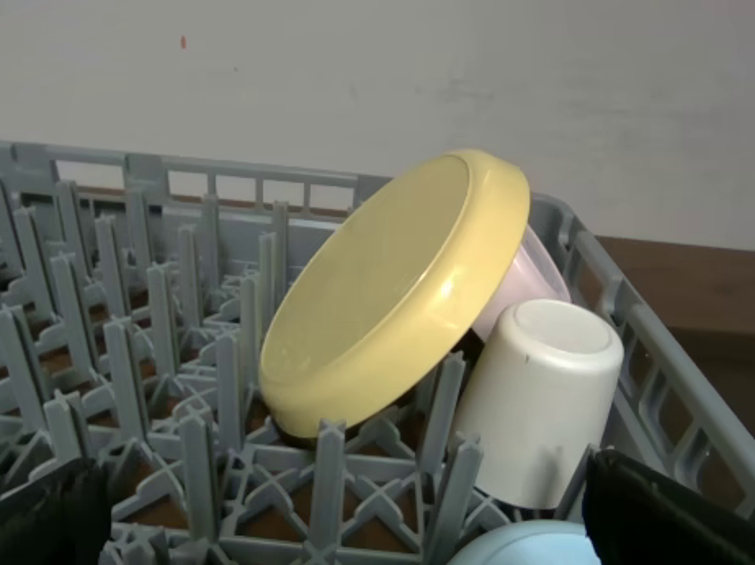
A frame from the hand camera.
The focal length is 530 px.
How far away from the fingertips is the round yellow plate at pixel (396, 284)? That's about 0.141 m.
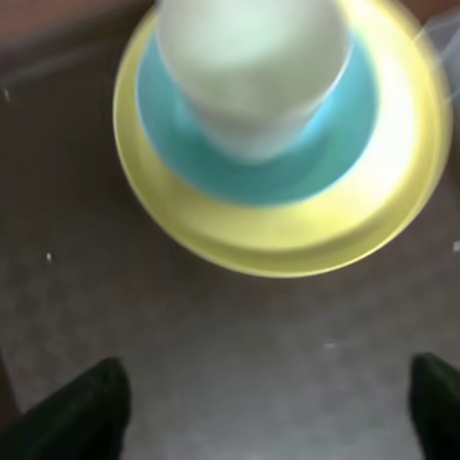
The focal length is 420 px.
How far away from the fingertips is the round yellow plate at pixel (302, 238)? That's about 0.140 m.
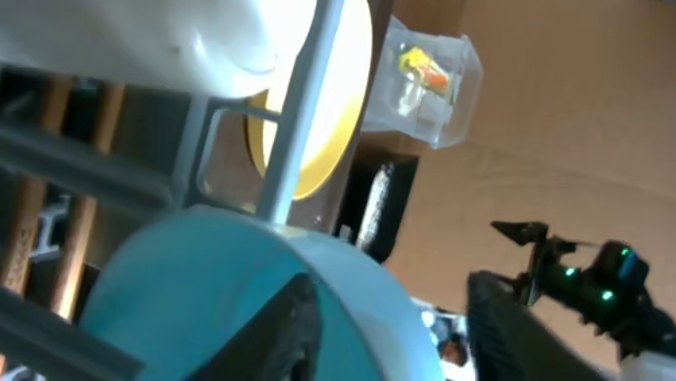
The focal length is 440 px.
How far away from the fingertips is the round yellow plate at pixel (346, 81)? That's about 0.352 m.
